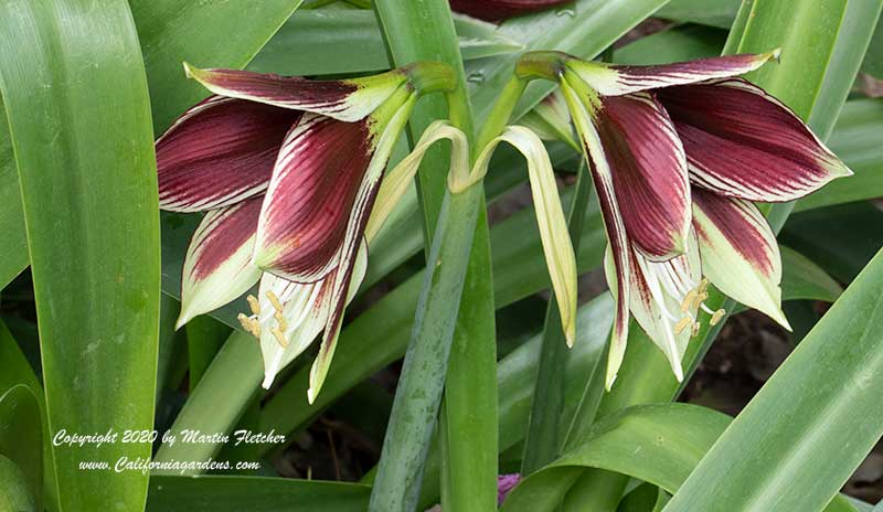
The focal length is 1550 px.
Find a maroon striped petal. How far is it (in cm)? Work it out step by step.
Pixel: (609, 226)
Opposite edges: (565, 81), (612, 385)
Span in pixels = sqrt((612 - 565)**2 + (385 - 81)**2) = 308 px
True span ~ 11.0 cm
Distance = focal length * true span / span in pixels = 1550 * 11.0 / 308 = 55.4 cm
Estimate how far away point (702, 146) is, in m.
0.564
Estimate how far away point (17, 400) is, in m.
0.628
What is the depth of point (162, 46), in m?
0.618
